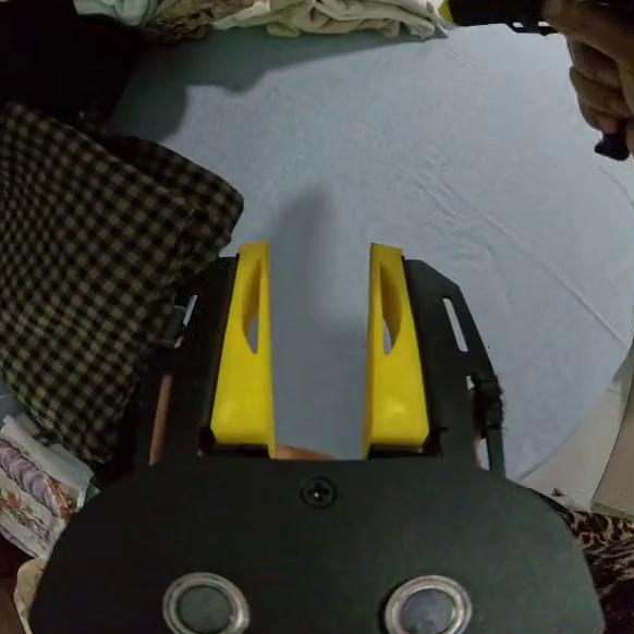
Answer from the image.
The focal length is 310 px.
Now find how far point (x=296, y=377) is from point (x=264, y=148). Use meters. 0.270 meters
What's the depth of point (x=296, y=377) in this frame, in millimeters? 330 millimeters
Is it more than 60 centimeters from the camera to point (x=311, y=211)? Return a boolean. false
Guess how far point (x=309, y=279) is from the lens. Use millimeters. 335 millimeters
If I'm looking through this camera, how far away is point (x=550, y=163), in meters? 0.386 meters
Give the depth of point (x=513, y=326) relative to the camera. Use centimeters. 36.1 centimeters
